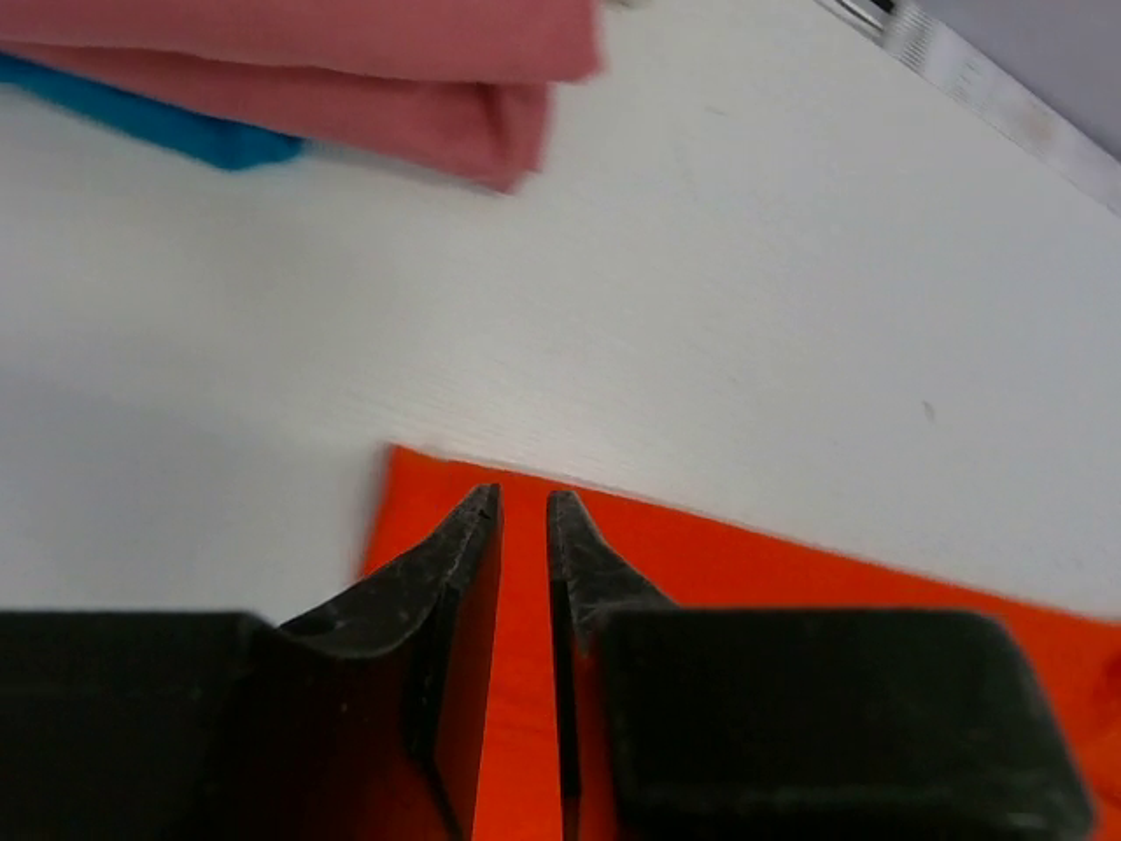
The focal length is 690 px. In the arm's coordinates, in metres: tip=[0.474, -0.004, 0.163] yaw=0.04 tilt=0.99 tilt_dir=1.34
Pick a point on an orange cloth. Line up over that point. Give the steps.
Orange cloth: at (706, 561)
Going straight down, the gripper lands at: (407, 484)
Offset right in the image ~ 0.142 m
Offset up in the image ~ -0.039 m
Image right, in the arm's axes = (cos(yaw), sin(yaw)) = (cos(0.04), sin(0.04)) = (0.999, 0.040)
Image up, in the arm's axes = (-sin(yaw), cos(yaw)) = (-0.040, 0.999)
Move = offset right * image right + offset up * image up = 0.142 * (0.999, 0.040) + (-0.039) * (-0.040, 0.999) = (0.143, -0.033) m
Goal = tip + move = (0.474, -0.004) + (0.143, -0.033) = (0.617, -0.037) m
Distance to move = sqrt(0.143**2 + (-0.033)**2) = 0.147 m
Already lined up (within 0.02 m)? 0.147 >= 0.02, so no
